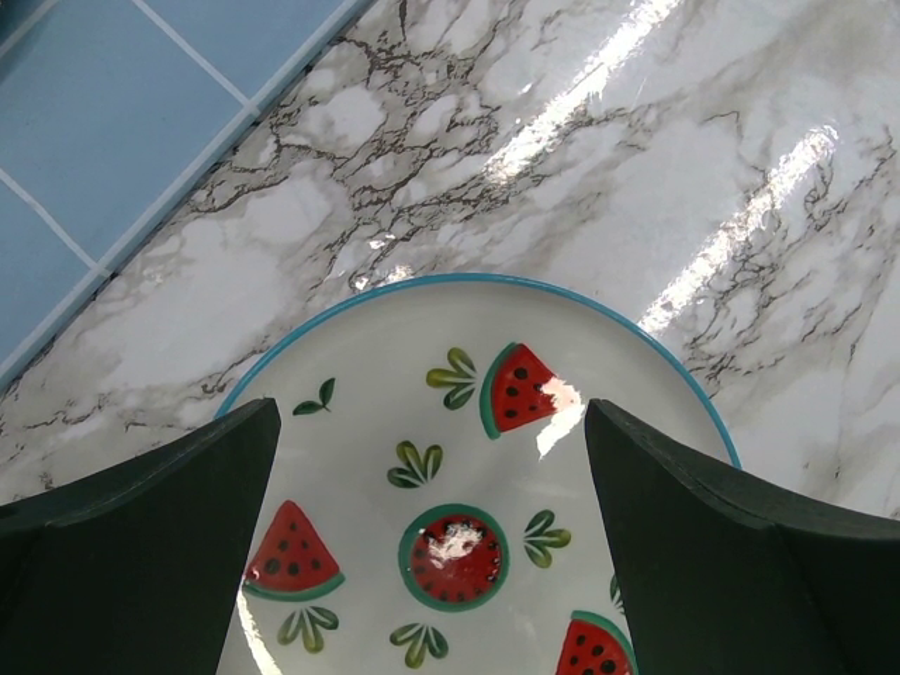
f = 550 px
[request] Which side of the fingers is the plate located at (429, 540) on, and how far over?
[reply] left by 0.003 m
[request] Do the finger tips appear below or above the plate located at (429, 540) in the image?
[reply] above
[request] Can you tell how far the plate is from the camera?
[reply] 0.206 m
